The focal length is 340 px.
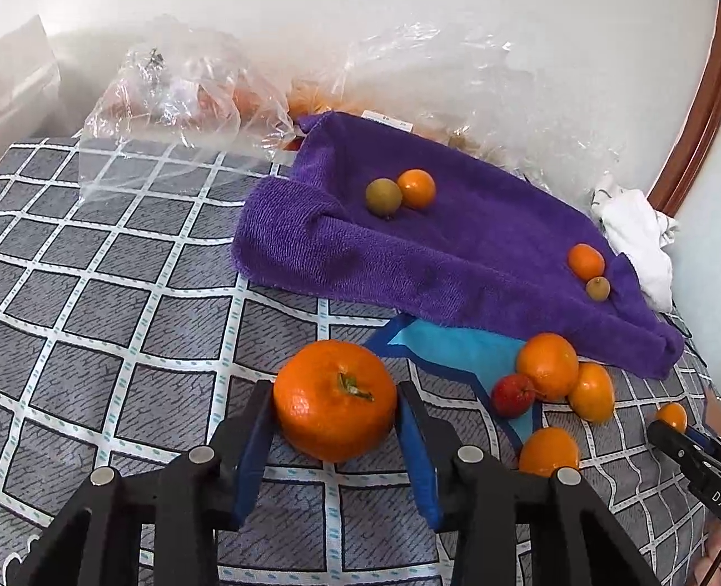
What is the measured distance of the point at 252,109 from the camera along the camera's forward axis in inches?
9.44

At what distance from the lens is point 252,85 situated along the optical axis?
254mm

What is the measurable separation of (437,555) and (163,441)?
0.107 metres

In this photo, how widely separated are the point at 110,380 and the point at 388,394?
107 millimetres

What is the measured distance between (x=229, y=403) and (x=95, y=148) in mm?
224

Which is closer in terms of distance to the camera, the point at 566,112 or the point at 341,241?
the point at 341,241

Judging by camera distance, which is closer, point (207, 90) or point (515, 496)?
point (515, 496)

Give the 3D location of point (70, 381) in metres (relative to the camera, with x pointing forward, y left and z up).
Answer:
(0.096, 0.115, -0.035)

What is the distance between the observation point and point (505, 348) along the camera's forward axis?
0.193 metres

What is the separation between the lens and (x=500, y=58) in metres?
0.311

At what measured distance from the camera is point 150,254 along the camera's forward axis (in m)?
0.157

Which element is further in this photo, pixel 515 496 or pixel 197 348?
pixel 197 348

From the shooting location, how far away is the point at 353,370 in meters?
0.104

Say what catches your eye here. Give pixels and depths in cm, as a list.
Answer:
- big tangerine (335, 399): 9.4 cm

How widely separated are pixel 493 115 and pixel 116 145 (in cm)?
43.1

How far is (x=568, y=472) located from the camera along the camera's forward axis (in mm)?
64

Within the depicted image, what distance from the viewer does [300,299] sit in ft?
0.557

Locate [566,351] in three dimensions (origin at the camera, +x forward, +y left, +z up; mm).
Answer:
(165, -117, -31)
